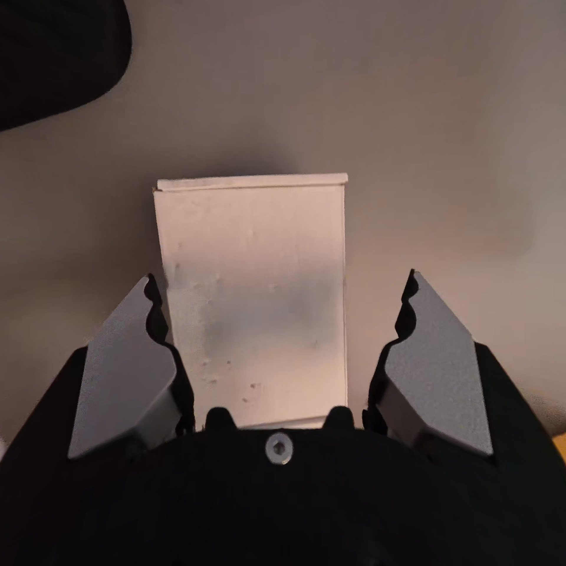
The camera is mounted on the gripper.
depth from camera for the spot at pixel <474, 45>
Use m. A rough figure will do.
around 0.18 m

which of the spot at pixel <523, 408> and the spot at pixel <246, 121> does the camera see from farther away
the spot at pixel <246, 121>

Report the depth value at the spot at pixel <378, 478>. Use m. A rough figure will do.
around 0.05 m

